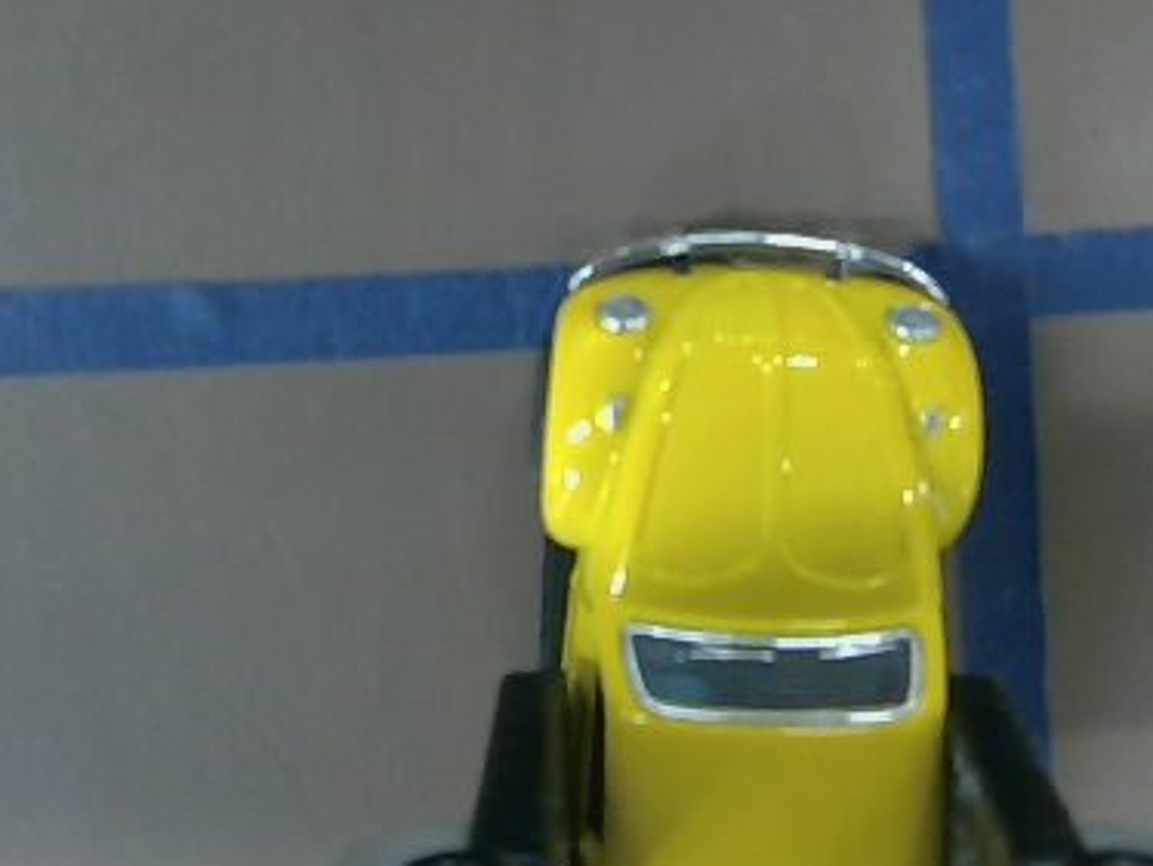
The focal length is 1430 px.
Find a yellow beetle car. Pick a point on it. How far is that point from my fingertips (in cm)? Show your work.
Where the fingertips would meet: pixel (748, 761), depth ≈ 16.0 cm
Yellow beetle car: pixel (763, 445), depth ≈ 14.5 cm
Ahead = object depth − fingertip depth = 14.5 − 16.0 = -1.5 cm
Right of the fingertips ≈ 0.0 cm
Down from the fingertips ≈ -3.8 cm
Straight-line distance = √(ahead² + right² + down²) = √((-1.5)² + 0.0² + (-3.8)²) = 4.1 cm
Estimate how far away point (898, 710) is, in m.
0.14
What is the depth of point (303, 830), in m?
0.17
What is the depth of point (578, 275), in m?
0.17
